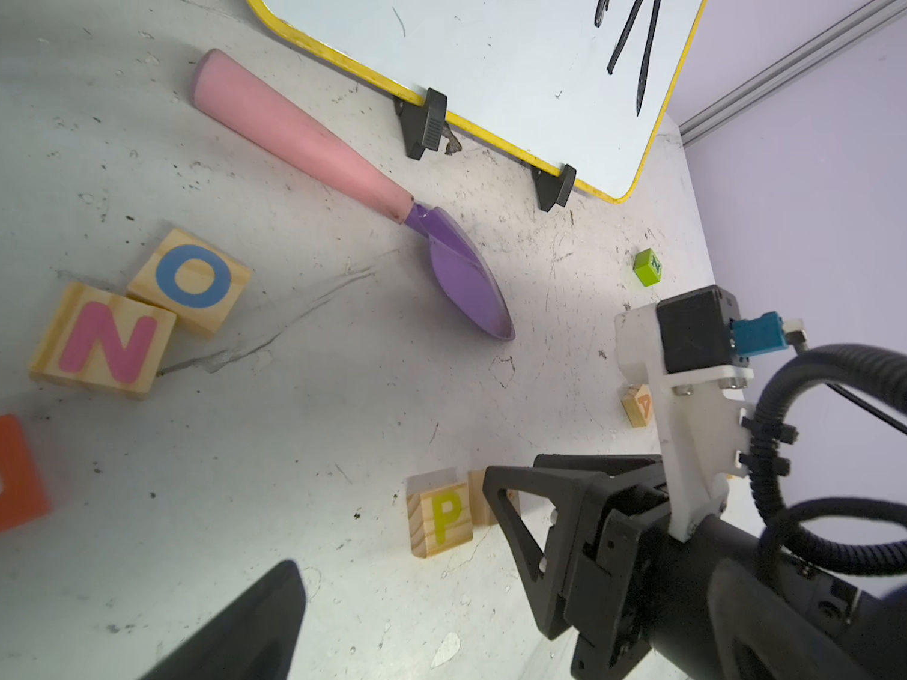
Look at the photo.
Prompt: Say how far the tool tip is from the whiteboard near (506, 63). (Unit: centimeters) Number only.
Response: 30.1

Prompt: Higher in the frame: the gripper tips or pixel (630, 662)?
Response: the gripper tips

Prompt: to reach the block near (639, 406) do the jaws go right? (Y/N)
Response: Y

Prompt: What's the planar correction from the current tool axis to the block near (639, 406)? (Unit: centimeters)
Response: right: 12.3, then down: 12.8

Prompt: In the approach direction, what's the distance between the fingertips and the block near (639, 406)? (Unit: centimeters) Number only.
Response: 26.4

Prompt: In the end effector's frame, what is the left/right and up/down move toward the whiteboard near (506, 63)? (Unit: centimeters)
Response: left: 0.3, then up: 13.0

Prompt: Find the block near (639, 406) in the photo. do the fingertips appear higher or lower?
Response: lower

